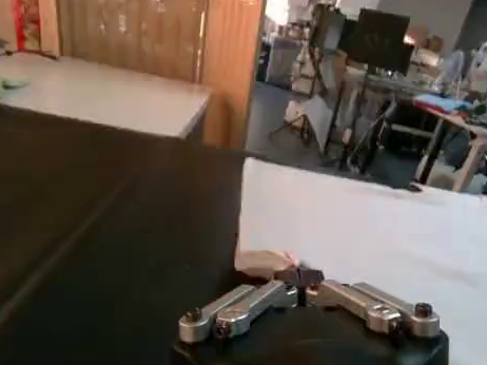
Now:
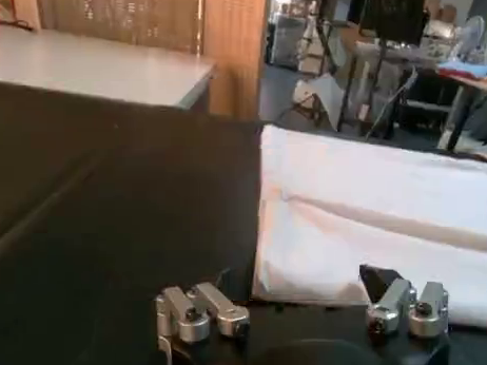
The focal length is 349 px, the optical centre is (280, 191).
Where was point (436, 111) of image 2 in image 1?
[420, 135]
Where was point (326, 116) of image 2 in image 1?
[314, 136]
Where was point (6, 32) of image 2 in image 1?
[35, 61]
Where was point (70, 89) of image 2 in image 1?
[93, 118]
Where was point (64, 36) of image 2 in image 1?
[80, 62]
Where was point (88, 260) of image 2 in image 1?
[125, 247]
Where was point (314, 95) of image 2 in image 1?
[304, 116]
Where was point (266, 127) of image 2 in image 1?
[247, 159]
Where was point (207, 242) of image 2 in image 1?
[199, 240]
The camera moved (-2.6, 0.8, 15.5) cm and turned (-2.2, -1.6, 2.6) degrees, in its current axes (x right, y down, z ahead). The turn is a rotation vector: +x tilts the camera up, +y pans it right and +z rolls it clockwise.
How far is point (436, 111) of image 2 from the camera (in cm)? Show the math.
In image 1: (420, 135)
Lens distortion: small
Corrected for the turn = (420, 135) rotated by (2.2, 1.6, -2.6) degrees = (429, 114)
Shift in x = 429 − 436 = -7 px, too small to triangulate
Depth ≈ 405.6 cm
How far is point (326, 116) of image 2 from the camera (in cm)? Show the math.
In image 1: (314, 136)
Lens distortion: small
Corrected for the turn = (314, 136) rotated by (2.2, 1.6, -2.6) degrees = (321, 120)
Shift in x = 321 − 326 = -5 px, too small to triangulate
Depth ≈ 379.3 cm
